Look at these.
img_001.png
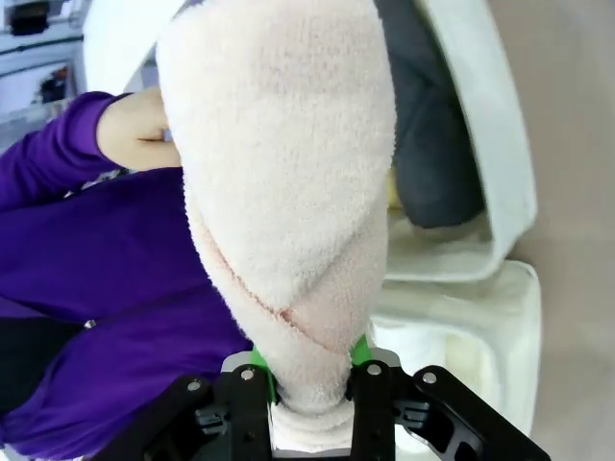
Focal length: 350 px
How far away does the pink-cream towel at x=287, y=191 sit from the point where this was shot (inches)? around 3.3 in
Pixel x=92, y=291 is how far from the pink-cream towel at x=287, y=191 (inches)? around 17.1 in
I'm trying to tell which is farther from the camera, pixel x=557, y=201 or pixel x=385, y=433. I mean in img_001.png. pixel x=557, y=201
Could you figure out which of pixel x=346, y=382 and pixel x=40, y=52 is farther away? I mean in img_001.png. pixel x=40, y=52
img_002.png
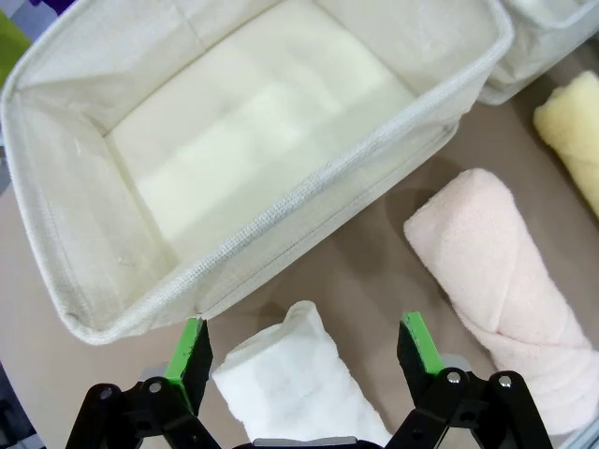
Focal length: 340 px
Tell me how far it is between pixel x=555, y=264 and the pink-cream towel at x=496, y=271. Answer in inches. around 4.6 in
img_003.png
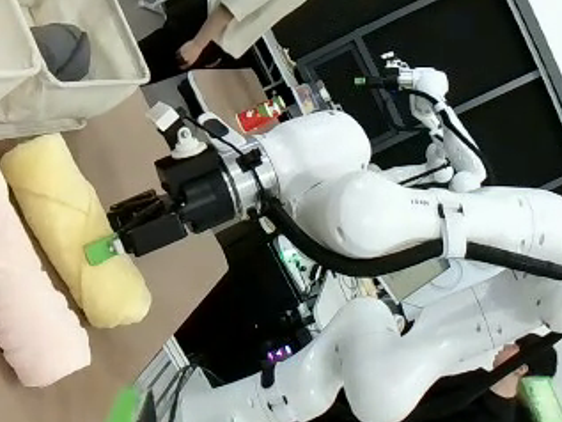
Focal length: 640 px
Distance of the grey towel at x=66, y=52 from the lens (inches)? around 29.2 in
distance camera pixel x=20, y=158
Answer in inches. around 25.1 in
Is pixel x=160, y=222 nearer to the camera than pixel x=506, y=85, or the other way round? pixel x=160, y=222
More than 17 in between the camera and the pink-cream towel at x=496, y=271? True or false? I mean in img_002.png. false
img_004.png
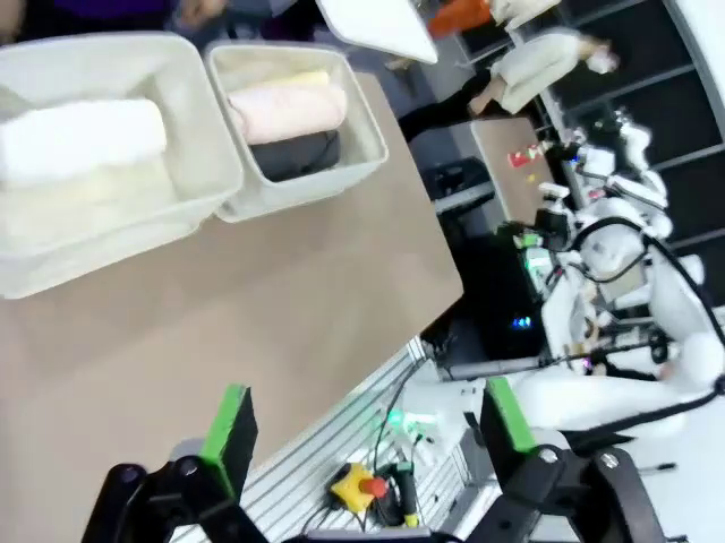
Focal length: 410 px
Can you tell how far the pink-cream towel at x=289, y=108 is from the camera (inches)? around 20.3 in
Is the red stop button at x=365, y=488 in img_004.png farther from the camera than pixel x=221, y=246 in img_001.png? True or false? true
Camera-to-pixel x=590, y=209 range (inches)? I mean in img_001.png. around 9.1 in
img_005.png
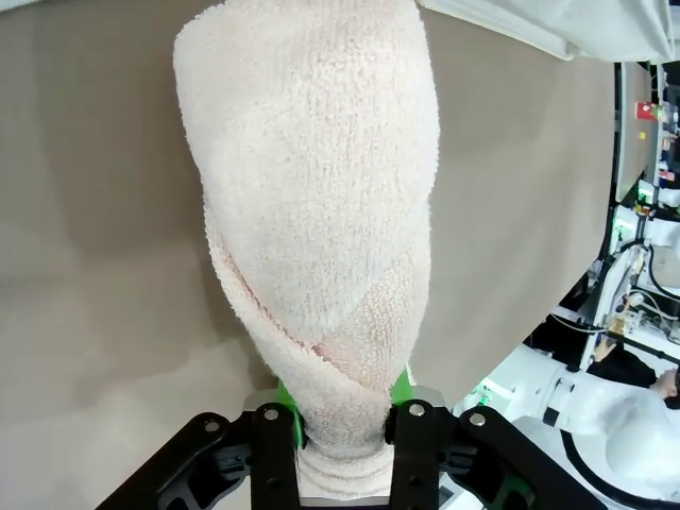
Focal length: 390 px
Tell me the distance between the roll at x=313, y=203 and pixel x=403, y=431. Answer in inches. around 2.6 in
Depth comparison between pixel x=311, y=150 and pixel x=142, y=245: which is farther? pixel x=142, y=245
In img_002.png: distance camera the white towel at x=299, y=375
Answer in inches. around 7.3 in
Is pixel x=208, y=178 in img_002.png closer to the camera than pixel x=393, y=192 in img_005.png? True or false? false
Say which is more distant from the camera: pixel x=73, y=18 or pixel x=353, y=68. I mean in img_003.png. pixel x=353, y=68
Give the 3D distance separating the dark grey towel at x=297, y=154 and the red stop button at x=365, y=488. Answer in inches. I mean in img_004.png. around 23.7 in
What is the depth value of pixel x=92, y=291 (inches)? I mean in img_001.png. around 15.9 in
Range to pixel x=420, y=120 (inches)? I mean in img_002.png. around 5.7 in
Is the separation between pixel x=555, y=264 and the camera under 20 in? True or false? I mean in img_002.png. true
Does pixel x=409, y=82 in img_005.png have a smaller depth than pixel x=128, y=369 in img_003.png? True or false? true
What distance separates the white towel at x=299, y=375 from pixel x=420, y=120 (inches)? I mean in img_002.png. around 6.0 in
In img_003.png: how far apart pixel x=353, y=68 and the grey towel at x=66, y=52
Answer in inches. around 146.6 in
